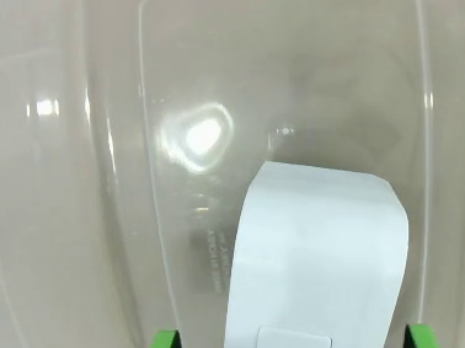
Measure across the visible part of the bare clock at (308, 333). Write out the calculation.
Real size ≈ 4.5 cm
Endpoints: (227, 323), (384, 343)
Size in the image = sqrt((384 - 227)^2 + (343 - 323)^2) = 158 px
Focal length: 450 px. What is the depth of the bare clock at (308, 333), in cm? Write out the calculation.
Distance = focal length * real size / size in the image = 450 * 4.5 / 158 = 12.8 cm
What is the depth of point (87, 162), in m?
0.183
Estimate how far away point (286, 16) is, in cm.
16.4
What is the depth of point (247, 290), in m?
0.119
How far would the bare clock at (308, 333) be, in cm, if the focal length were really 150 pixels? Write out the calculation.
Distance = focal length * real size / size in the image = 150 * 4.5 / 158 = 4.3 cm
